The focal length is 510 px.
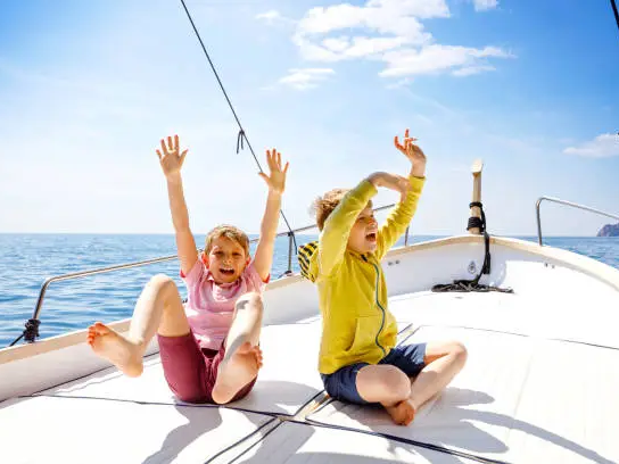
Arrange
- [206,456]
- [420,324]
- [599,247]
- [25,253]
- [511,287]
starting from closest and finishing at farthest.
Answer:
1. [206,456]
2. [420,324]
3. [511,287]
4. [25,253]
5. [599,247]

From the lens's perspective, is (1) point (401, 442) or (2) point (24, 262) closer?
(1) point (401, 442)

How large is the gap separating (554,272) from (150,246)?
32441 millimetres

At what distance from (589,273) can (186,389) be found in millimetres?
3203

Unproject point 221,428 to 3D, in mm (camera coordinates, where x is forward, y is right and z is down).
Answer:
(1541, -268, 596)

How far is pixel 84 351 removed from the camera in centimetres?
221

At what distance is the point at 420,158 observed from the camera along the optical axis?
2.08 metres

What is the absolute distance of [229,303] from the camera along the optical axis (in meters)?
1.88

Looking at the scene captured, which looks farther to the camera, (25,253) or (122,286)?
(25,253)

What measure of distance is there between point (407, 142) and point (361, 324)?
2.58 ft

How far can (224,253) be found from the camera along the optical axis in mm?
1905

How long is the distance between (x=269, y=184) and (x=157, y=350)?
3.80 feet

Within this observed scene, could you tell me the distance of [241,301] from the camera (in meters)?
1.65

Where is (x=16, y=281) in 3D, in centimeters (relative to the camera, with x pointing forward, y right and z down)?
(1129, -657, 111)

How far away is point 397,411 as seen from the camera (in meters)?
1.57

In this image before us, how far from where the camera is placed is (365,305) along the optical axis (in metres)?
1.77

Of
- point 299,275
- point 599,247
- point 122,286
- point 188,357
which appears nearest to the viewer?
point 188,357

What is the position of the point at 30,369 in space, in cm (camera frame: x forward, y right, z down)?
(200, -111, 55)

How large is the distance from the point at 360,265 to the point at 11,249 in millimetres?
25297

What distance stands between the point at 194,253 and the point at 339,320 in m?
0.63

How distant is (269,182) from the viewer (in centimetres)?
204

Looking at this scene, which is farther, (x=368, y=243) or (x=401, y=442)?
(x=368, y=243)

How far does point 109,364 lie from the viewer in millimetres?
2314
